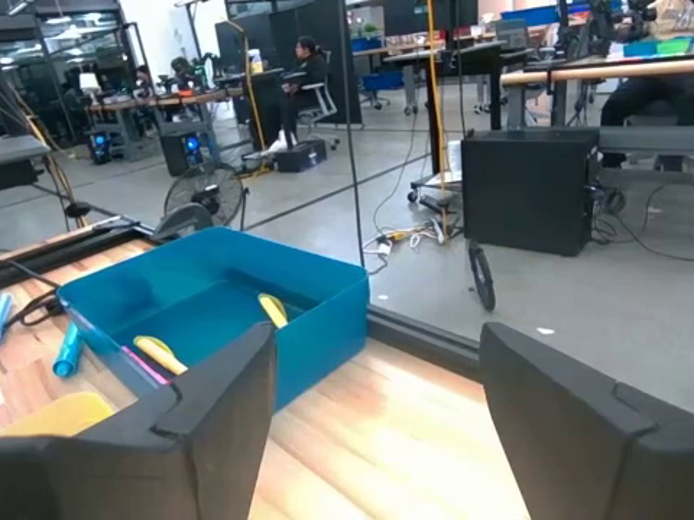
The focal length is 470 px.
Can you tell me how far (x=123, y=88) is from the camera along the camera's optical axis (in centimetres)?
536.5

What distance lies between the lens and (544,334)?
183.1cm

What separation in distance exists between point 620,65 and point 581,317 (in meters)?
1.093

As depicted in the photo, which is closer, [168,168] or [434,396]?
[434,396]

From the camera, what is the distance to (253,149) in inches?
212.00

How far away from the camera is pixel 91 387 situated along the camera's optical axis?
1.321ft

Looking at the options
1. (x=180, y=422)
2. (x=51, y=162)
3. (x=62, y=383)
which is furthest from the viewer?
(x=51, y=162)

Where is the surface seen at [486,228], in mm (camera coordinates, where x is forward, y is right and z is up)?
(2544, 749, 166)

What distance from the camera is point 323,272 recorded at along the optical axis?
1.444 feet

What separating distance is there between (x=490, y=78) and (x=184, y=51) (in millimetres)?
3796

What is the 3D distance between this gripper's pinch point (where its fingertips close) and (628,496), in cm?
5.7

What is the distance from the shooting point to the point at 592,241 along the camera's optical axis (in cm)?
247.9

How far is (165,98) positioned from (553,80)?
415.5cm

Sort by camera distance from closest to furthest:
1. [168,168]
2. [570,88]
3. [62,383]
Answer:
[62,383]
[570,88]
[168,168]

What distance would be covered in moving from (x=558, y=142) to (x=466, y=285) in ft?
2.507

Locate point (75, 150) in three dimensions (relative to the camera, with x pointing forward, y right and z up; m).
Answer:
(5.757, -3.384, 1.361)

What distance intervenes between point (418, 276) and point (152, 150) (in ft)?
16.291

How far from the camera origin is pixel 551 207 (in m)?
2.265

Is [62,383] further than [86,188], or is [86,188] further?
[86,188]

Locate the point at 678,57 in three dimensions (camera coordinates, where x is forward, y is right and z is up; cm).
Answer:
(195.0, 136.4, 83.5)

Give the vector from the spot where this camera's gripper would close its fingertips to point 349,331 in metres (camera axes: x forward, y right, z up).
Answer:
(0.270, -0.007, -0.038)

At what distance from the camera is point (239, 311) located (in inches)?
19.61

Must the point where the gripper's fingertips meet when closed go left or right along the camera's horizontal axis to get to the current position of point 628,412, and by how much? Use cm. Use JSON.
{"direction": "right", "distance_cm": 3.1}

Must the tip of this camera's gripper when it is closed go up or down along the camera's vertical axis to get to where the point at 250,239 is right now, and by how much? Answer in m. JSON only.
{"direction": "up", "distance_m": 0.042}

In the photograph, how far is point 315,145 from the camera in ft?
16.670

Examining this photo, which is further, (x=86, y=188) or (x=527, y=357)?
(x=86, y=188)

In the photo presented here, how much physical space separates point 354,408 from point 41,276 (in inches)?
20.59
